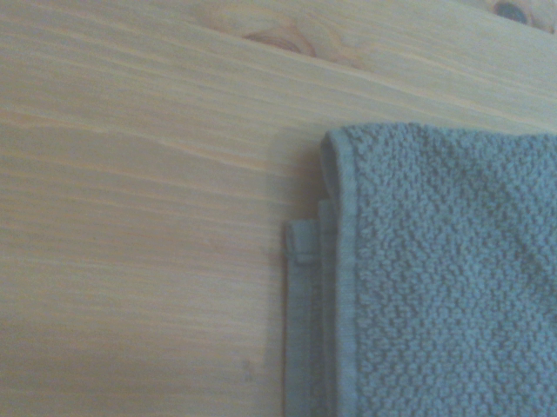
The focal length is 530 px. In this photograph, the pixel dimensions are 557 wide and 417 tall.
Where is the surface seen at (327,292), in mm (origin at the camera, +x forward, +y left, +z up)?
(185, -18, -27)

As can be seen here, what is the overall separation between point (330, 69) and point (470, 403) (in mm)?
137

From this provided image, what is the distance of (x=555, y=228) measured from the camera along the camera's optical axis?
20.5 centimetres

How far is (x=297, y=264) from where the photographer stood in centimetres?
19.3

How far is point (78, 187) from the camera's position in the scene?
6.88 inches

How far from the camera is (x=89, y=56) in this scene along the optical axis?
183mm

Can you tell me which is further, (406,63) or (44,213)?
(406,63)

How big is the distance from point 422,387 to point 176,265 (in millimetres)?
92

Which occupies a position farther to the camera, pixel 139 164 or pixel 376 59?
pixel 376 59

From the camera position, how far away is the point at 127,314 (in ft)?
0.568

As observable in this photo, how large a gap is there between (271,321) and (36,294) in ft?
0.255

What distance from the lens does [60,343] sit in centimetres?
16.5

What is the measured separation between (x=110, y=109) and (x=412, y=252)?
117mm

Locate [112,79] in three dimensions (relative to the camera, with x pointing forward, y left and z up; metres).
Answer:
(0.185, 0.057, 0.047)

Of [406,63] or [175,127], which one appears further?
[406,63]

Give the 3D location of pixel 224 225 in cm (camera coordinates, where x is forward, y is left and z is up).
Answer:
(18.9, 1.9, -0.4)

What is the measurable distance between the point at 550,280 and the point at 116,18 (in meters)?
0.187

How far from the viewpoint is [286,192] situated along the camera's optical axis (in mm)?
200

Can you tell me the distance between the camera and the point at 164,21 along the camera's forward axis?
19.5cm

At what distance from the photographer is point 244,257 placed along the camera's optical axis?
0.621 ft

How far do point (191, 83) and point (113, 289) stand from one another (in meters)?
0.079
